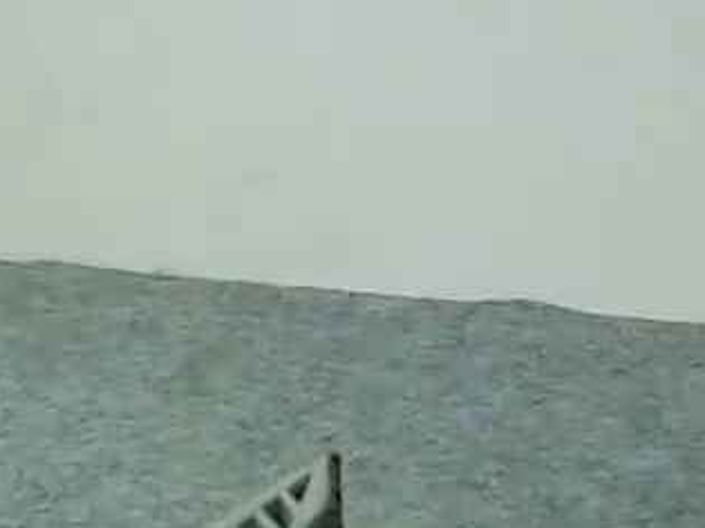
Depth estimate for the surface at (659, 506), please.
Approximately 33.8 cm

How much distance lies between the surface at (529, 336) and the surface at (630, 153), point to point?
Approximately 9.3 cm

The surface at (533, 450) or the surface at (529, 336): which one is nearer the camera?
The surface at (533, 450)

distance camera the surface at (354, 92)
Approximately 46.5 cm

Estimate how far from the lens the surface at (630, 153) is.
Approximately 43.6 cm

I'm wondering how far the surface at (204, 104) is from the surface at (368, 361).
Approximately 14.9 cm

